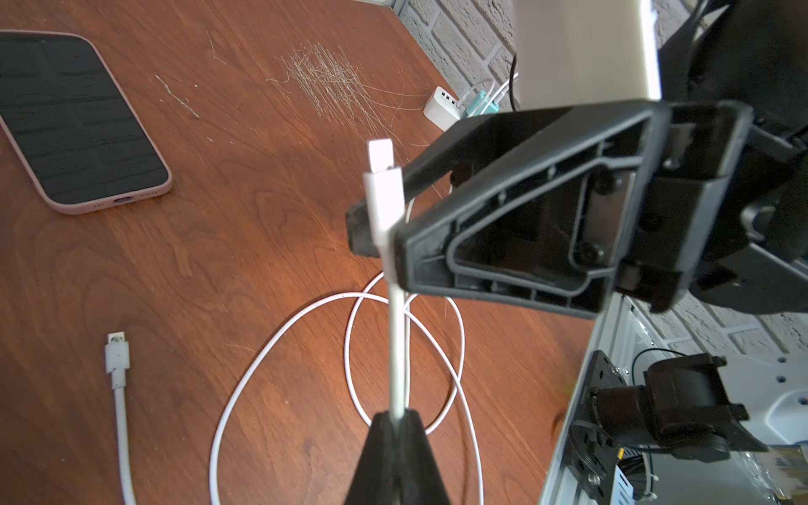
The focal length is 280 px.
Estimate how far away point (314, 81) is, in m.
0.382
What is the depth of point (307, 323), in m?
0.248
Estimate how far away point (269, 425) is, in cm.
20.6
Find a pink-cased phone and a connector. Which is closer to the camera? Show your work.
Pink-cased phone: at (136, 193), depth ~ 21.7 cm
Connector: at (116, 349), depth ~ 17.9 cm
Comparison: 17.9 < 21.7
Answer: connector
